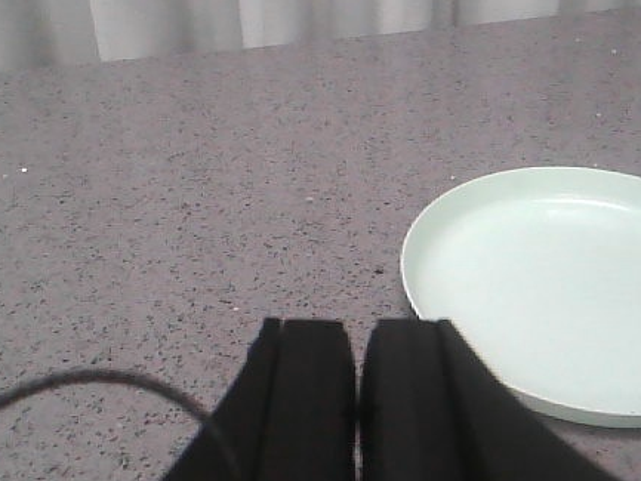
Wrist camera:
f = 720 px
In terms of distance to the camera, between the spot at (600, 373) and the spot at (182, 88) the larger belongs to the spot at (182, 88).
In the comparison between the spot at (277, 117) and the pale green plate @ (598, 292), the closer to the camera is the pale green plate @ (598, 292).
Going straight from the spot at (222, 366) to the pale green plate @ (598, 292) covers 19 cm.
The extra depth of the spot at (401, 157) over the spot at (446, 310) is 13 cm.
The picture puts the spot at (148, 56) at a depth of 66 cm.
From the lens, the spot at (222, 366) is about 35 cm away.
